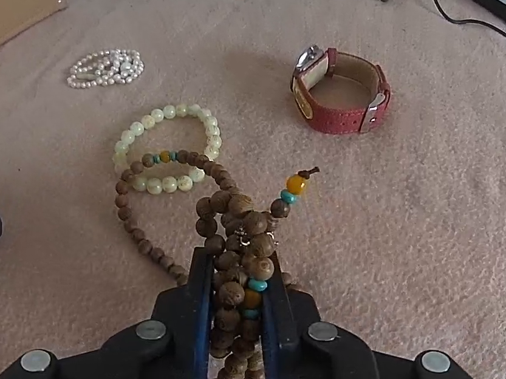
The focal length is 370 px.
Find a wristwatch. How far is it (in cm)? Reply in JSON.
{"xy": [317, 63], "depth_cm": 21.3}
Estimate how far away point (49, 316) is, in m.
0.142
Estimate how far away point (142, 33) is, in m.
0.271
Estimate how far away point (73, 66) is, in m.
0.247
